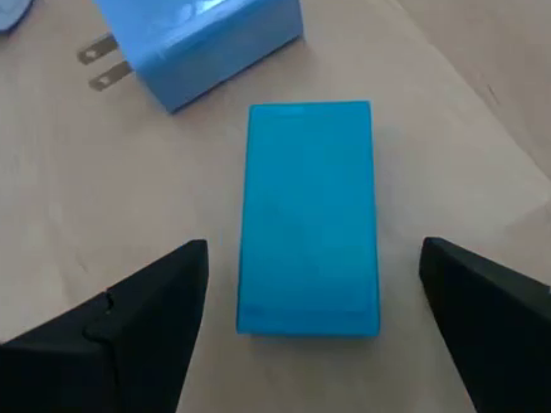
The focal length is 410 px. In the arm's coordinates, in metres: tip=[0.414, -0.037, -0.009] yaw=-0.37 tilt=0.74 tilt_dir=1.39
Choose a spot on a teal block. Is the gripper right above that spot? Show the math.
Teal block: at (308, 222)
Going straight down, the gripper lands at: (321, 258)
Offset right in the image: about -0.002 m
Offset up in the image: about 0.008 m
Image right, in the arm's axes = (cos(yaw), sin(yaw)) = (cos(-0.37), sin(-0.37)) = (0.932, -0.362)
Image up, in the arm's axes = (-sin(yaw), cos(yaw)) = (0.362, 0.932)
Move = offset right * image right + offset up * image up = -0.002 * (0.932, -0.362) + 0.008 * (0.362, 0.932) = (0.001, 0.008) m
Goal = tip + move = (0.414, -0.037) + (0.001, 0.008) = (0.415, -0.029) m
Length of the move = sqrt(0.001^2 + 0.008^2) = 0.008 m
Lined up (within 0.02 m)? 0.008 < 0.02, so yes
